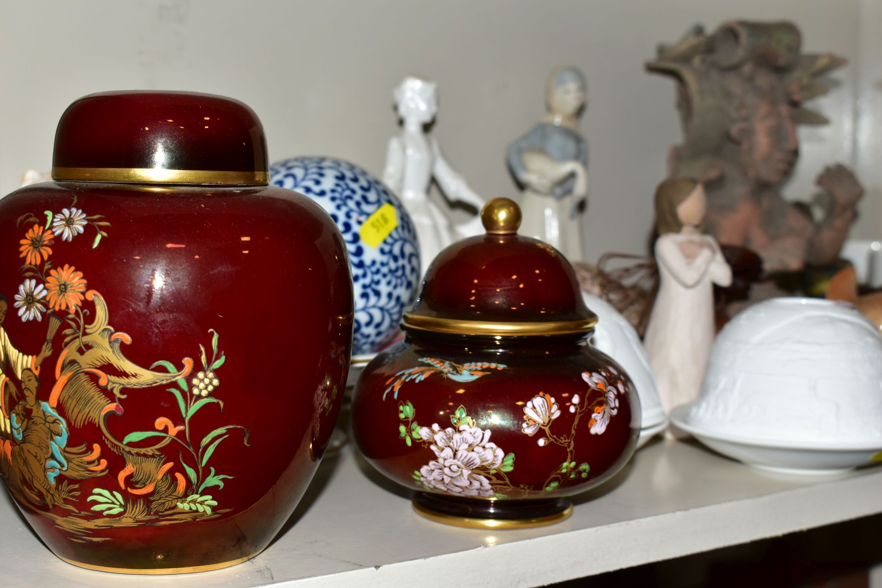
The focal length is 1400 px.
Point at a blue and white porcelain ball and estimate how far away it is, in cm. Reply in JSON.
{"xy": [363, 240], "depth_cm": 72.0}
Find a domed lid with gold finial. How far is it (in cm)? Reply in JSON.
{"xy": [500, 285], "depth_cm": 61.7}
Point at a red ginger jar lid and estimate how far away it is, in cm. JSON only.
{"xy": [159, 139], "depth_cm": 55.3}
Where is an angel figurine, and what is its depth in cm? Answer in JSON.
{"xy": [683, 291], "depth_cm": 79.3}
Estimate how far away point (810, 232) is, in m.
1.023
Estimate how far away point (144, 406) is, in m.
0.538
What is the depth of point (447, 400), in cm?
60.4
